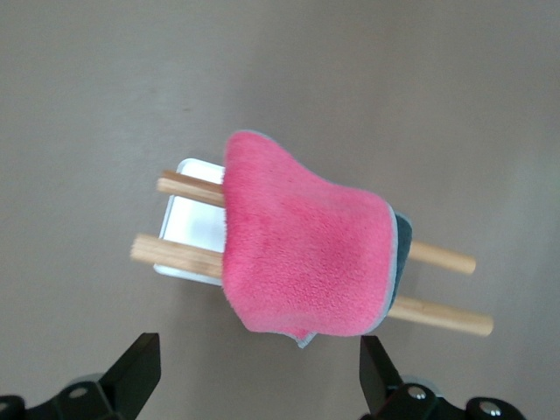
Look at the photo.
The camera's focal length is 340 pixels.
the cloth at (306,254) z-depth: 0.198 m.
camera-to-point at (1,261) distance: 0.276 m.
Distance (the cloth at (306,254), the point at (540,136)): 0.374 m.
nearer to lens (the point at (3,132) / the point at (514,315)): The point at (3,132).
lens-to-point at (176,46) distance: 0.305 m.
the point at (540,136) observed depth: 0.400 m.
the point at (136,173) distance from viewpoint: 0.299 m.
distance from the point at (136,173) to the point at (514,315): 0.443 m.
